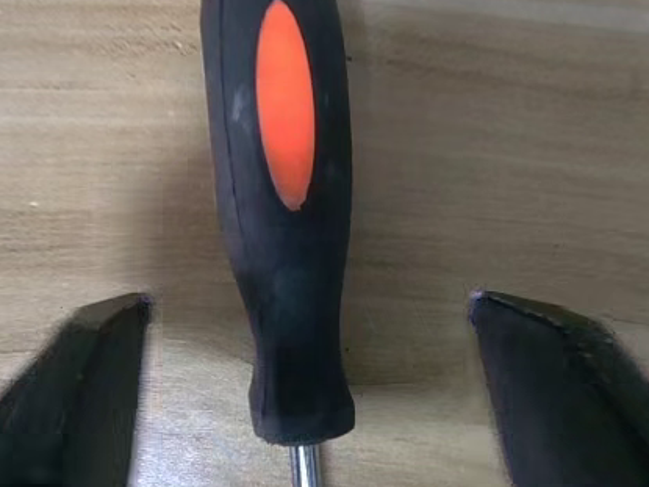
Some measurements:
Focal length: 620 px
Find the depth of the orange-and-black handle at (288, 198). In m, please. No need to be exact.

0.10m.

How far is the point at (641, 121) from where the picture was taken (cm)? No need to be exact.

13cm.

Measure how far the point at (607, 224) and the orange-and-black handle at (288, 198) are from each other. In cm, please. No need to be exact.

7cm.

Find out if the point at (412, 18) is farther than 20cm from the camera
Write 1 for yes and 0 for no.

0

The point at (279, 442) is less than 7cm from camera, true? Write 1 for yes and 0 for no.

0

